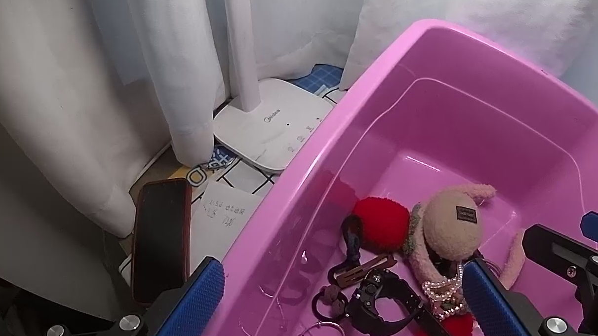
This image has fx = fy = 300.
If the camera swivels sideways, in which direction, right or left, is the dark phone lost before it is ever centred? -> right
If you stuck a marker halfway between the dark phone and the red pompom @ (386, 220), which side of the marker would the red pompom be on, left or right? -> right
